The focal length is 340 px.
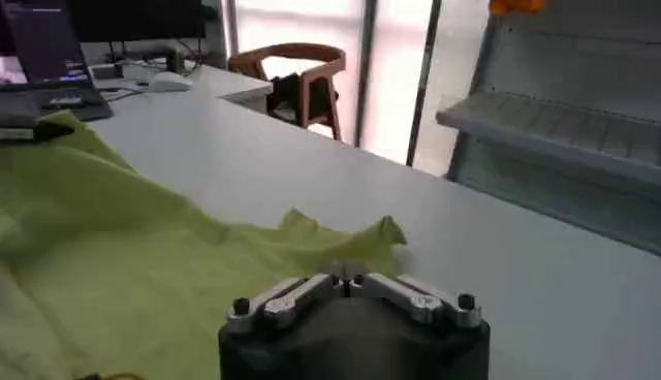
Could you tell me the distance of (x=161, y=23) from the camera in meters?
1.058

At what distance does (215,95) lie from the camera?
868 mm

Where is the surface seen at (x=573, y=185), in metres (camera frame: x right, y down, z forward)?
(0.822, -0.038, 1.165)

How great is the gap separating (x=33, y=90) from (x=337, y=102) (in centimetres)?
148.6

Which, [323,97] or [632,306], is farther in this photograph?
[323,97]

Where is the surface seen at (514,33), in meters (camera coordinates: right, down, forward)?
(0.606, -0.547, 1.140)

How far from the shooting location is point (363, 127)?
1992 millimetres

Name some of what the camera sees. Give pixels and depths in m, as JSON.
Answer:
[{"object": "T-shirt", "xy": [125, 258], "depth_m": 0.346}]

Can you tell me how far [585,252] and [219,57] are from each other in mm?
2713

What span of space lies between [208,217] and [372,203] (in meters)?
0.205

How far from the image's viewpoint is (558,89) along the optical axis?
3.680ft

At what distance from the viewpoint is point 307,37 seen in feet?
6.732

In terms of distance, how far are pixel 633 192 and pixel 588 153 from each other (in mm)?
421

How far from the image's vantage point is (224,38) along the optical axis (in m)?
2.485

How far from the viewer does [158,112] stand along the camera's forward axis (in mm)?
743

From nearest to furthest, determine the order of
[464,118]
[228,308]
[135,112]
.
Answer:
[228,308] < [135,112] < [464,118]

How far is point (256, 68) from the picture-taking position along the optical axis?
6.197ft

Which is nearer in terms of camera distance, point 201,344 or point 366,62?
point 201,344
